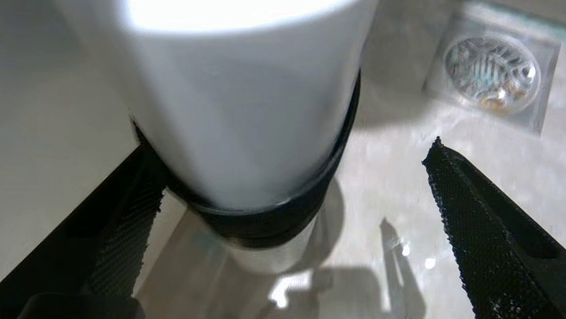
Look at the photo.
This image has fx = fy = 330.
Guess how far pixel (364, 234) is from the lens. I'd estimate 23.9 cm.
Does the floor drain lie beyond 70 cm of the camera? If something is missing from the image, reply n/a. no
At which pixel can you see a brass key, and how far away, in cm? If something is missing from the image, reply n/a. n/a
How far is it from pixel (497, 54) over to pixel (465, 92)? It's about 5.2 cm.
